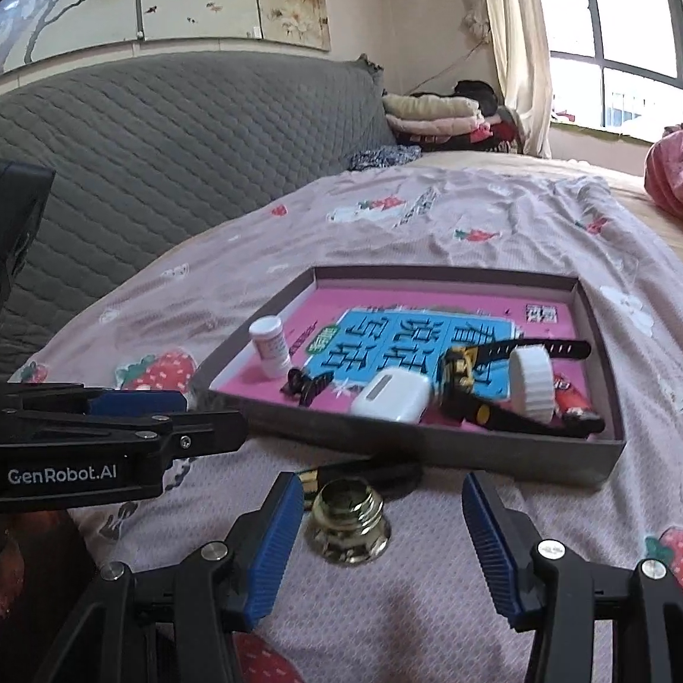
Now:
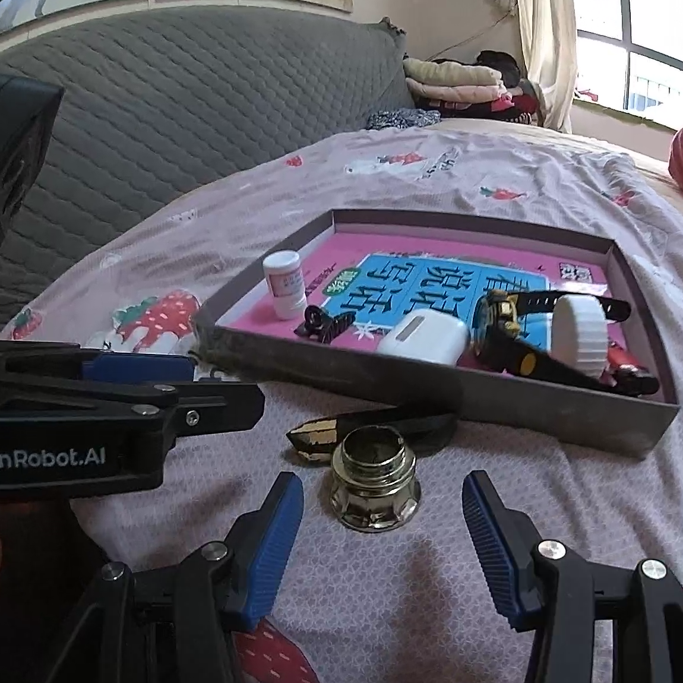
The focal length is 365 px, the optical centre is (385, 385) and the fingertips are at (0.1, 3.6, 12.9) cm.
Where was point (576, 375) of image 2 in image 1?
[527, 422]
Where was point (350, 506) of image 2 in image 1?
[329, 545]
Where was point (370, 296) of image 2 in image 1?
[348, 353]
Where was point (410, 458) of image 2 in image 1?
[377, 503]
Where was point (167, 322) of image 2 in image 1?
[166, 381]
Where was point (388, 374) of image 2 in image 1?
[360, 430]
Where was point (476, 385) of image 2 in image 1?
[436, 437]
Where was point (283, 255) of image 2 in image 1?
[267, 321]
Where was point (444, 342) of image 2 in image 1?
[409, 399]
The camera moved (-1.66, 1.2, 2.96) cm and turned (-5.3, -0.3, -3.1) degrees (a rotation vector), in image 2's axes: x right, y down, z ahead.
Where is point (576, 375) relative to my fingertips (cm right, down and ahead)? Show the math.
In image 1: (527, 422)
Lens distortion: too large to triangulate
Depth ≈ 16.9 cm
Right of the camera ≈ 9.8 cm
Down from the camera ≈ -0.5 cm
From the fingertips = (right, down, depth) − fingertips = (9.8, -0.5, 16.9) − (0.1, 3.6, 12.9) = (9.7, -4.1, 4.0) cm
Between the fingers? no
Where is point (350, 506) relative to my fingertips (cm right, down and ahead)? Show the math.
In image 1: (329, 545)
Lens distortion: too large to triangulate
Depth ≈ 15.3 cm
Right of the camera ≈ -1.5 cm
Down from the camera ≈ 5.3 cm
From the fingertips = (right, down, depth) − fingertips = (-1.5, 5.3, 15.3) − (0.1, 3.6, 12.9) = (-1.6, 1.7, 2.4) cm
Between the fingers? no
